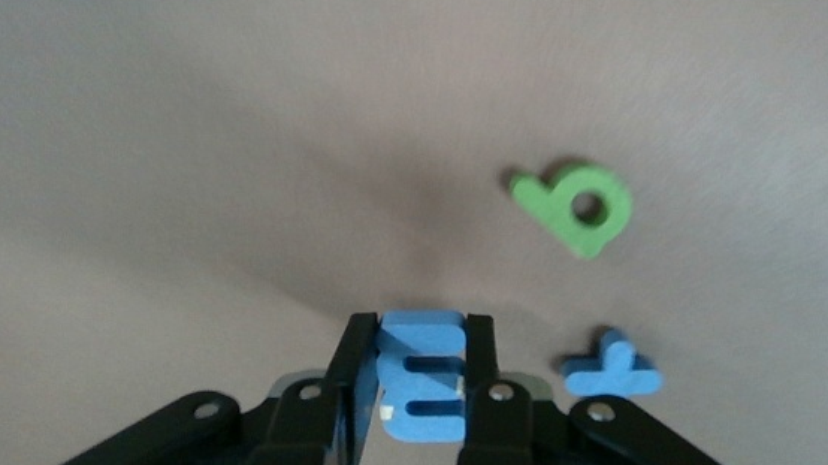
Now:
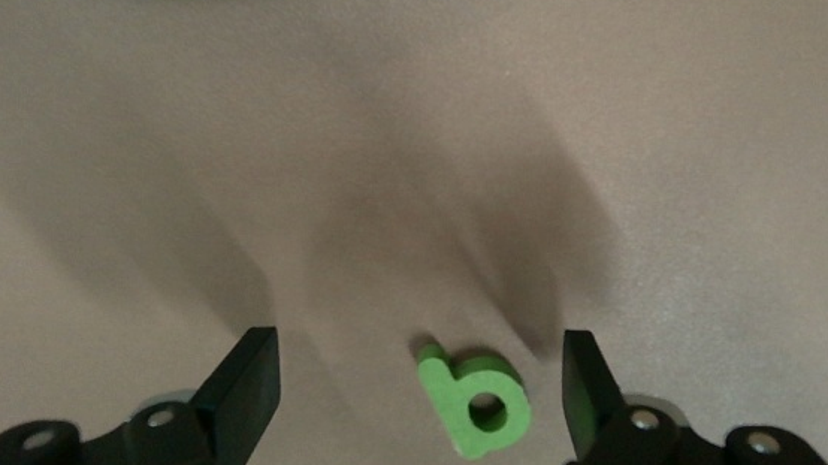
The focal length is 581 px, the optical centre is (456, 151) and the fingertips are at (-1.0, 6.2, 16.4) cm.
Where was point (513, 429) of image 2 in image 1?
[619, 215]
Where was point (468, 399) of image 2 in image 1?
[568, 205]
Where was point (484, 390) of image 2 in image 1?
[580, 191]
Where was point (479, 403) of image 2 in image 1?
[581, 208]
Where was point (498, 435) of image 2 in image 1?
[608, 225]
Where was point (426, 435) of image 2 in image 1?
[544, 251]
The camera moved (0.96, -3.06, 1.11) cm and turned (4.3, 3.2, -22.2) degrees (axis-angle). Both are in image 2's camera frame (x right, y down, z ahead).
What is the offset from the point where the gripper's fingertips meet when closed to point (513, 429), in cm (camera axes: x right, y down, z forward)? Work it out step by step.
Same point in image 1: (619, 215)
Lens distortion: small
Corrected for the turn = (619, 215) rotated by (-4.3, -3.2, 22.2) degrees = (543, 309)
Disparity in y = 309 − 429 = -120 px
Pixels from centre = 309 − 151 = 158 px
Depth = (focal length × move down − pixels from centre × move ahead) / disparity = (581 × (-3.06) − 158 × 1.11) / (-120) = (-1777.86 − 175.38) / (-120) = -1953.24 / (-120) = 16.3 cm
Right of the camera = (x − centre x) × depth / focal length = (513 − 456) × 16.3 / 581 = 1.6 cm
Down from the camera = (y − centre y) × depth / focal length = (429 − 151) × 16.3 / 581 = 7.8 cm
From the fingertips = (right, down, depth) − fingertips = (1.6, 7.8, 16.3) − (-1.0, 6.2, 16.4) = (2.6, 1.6, -0.1) cm
Would closing now pinch that exact spot? maybe
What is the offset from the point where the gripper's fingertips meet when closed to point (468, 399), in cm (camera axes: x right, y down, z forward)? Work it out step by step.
Same point in image 1: (568, 205)
Lens distortion: small
Corrected for the turn = (568, 205) rotated by (-4.3, -3.2, 22.2) degrees = (500, 280)
Disparity in y = 280 − 399 = -119 px
Pixels from centre = 280 − 151 = 129 px
Depth = (focal length × move down − pixels from centre × move ahead) / disparity = (581 × (-3.06) − 129 × 1.11) / (-119) = (-1777.86 − 143.19) / (-119) = -1921.05 / (-119) = 16.1 cm
Right of the camera = (x − centre x) × depth / focal length = (468 − 456) × 16.1 / 581 = 0.3 cm
Down from the camera = (y − centre y) × depth / focal length = (399 − 151) × 16.1 / 581 = 6.9 cm
From the fingertips = (right, down, depth) − fingertips = (0.3, 6.9, 16.1) − (-1.0, 6.2, 16.4) = (1.3, 0.7, -0.3) cm
Would closing now pinch that exact spot? yes
